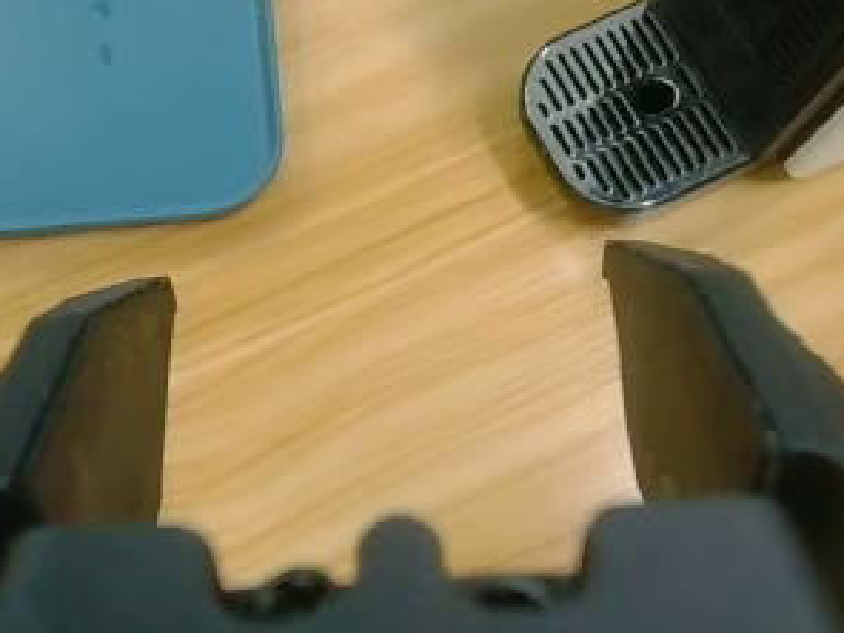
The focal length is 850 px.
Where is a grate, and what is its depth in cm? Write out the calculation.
Position in the image: (625, 121)
Edges: (571, 33), (673, 198)
Apparent span = √((673 - 571)² + (198 - 33)²) = 194 px
Physical span ≈ 8.0 cm
Distance from the camera = focal length · physical span / apparent span = 850 · 8.0 / 194 = 35.1 cm
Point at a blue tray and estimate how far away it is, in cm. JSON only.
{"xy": [72, 21], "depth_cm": 37.2}
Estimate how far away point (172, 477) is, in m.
0.327
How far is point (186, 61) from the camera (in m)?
0.368
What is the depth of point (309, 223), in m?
0.353
